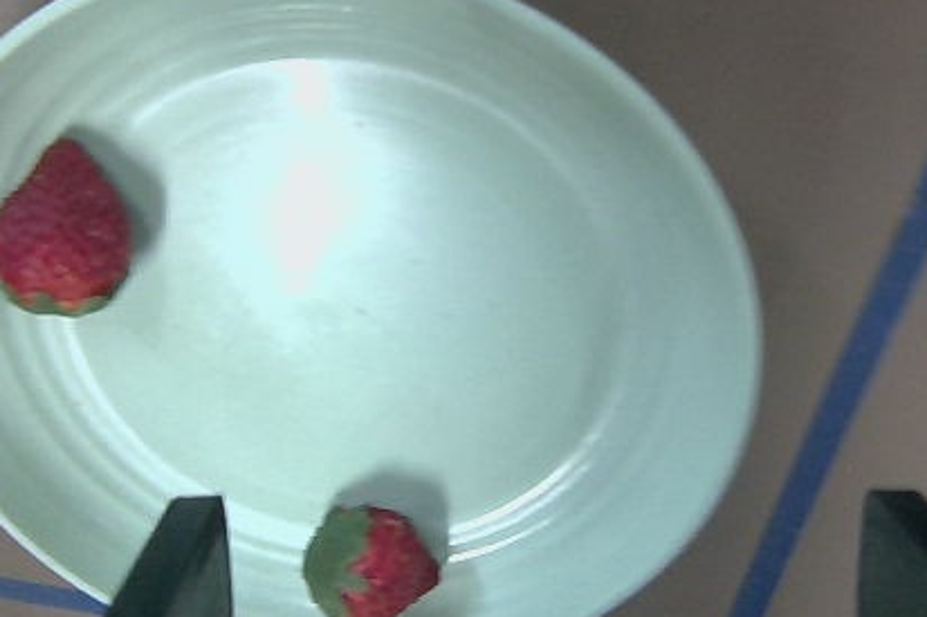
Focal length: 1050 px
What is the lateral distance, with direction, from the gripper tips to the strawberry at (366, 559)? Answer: Left by 1.5 in.
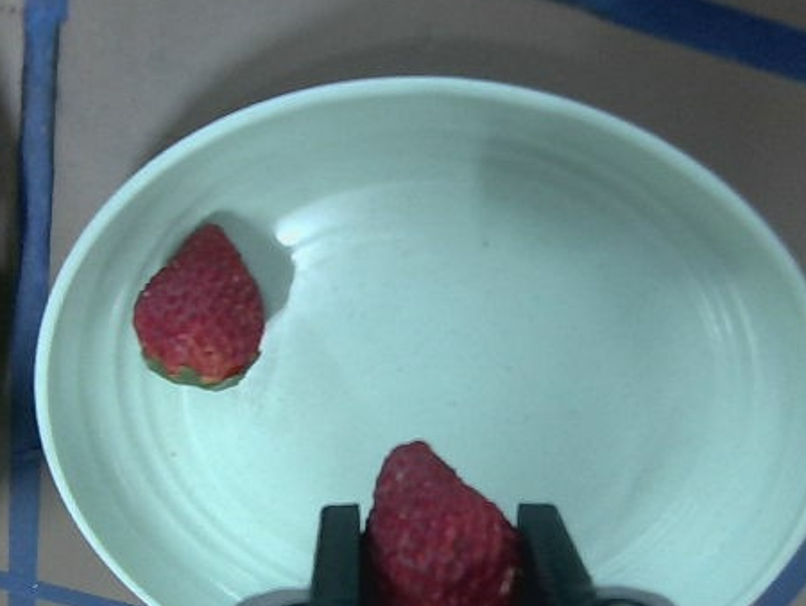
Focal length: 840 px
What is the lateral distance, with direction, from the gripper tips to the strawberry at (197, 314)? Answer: Left by 2.1 in.
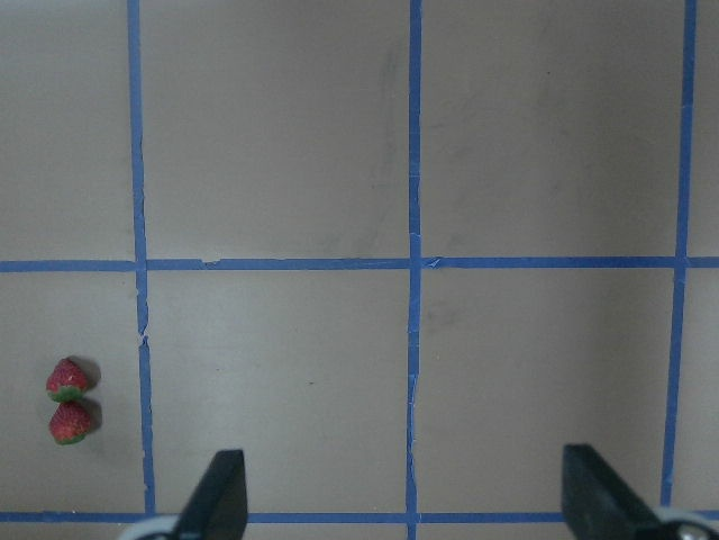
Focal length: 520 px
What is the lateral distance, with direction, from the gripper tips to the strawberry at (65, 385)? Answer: Left by 10.6 in.
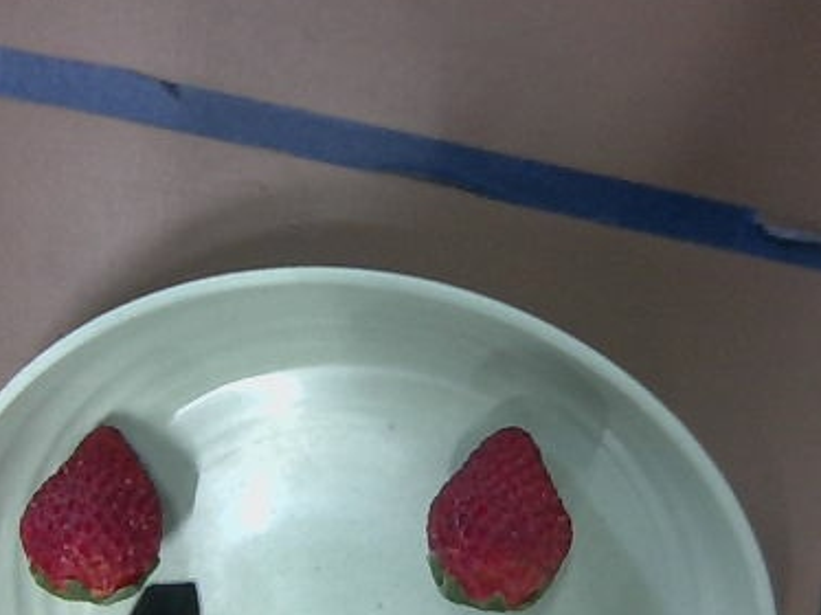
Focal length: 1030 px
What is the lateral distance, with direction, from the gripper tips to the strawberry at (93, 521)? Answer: Left by 3.4 in.
